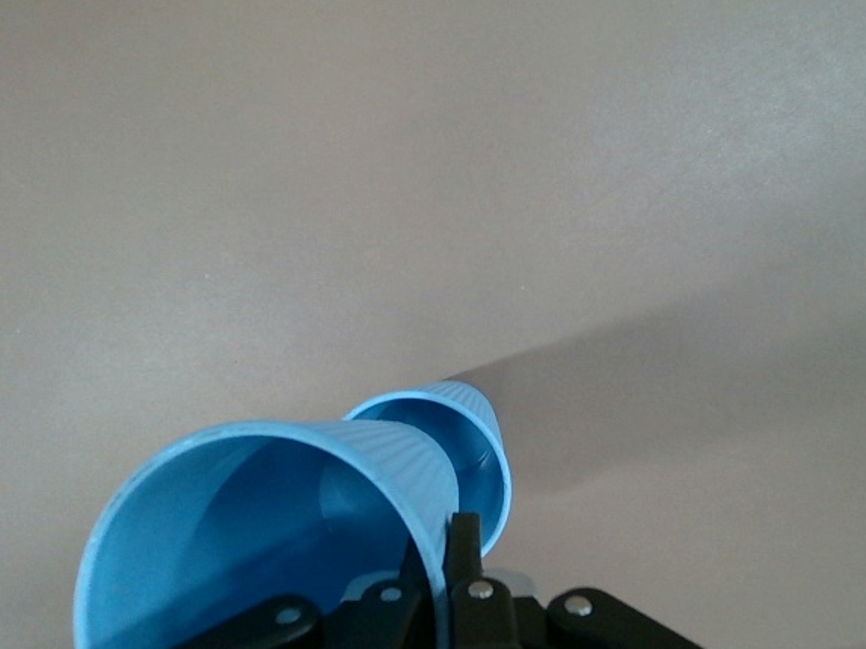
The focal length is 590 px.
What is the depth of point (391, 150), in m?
0.337
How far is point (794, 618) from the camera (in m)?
0.344
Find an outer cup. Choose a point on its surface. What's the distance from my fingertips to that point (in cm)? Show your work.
Where the fingertips would meet: at (448, 544), depth ≈ 16.4 cm
Outer cup: at (246, 513), depth ≈ 18.4 cm
Ahead = object depth - fingertip depth = 18.4 - 16.4 = 2.0 cm
Right of the fingertips ≈ -6.5 cm
Down from the fingertips ≈ -0.2 cm
Distance = √(ahead² + right² + down²) = √(2.0² + (-6.5)² + (-0.2)²) = 6.8 cm
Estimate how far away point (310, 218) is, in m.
0.346
